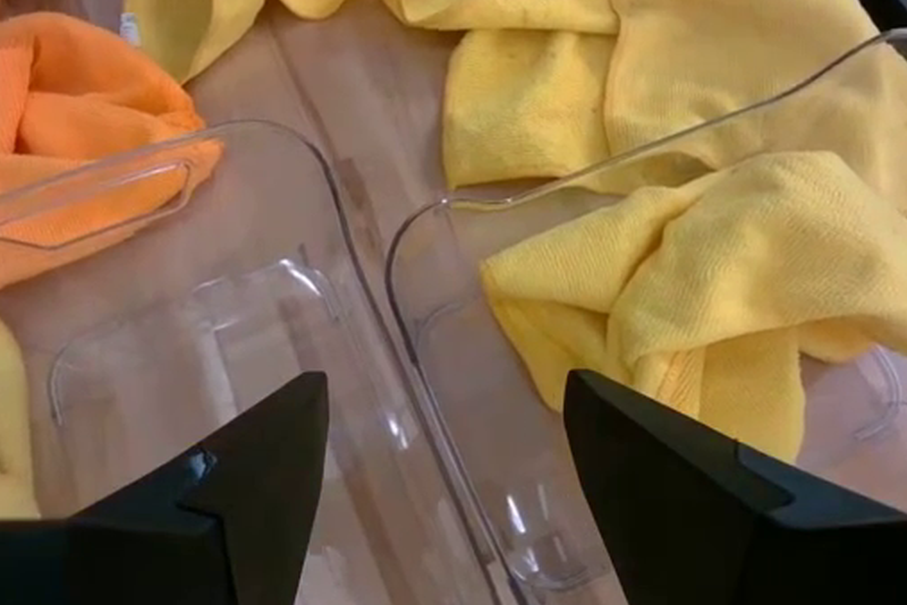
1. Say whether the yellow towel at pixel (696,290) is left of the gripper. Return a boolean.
False
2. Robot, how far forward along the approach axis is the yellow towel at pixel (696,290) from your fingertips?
12.6 cm
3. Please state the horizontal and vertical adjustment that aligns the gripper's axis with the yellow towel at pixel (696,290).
10.6 cm to the right / 2.2 cm down
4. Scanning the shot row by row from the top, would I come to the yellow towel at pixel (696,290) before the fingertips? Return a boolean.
True
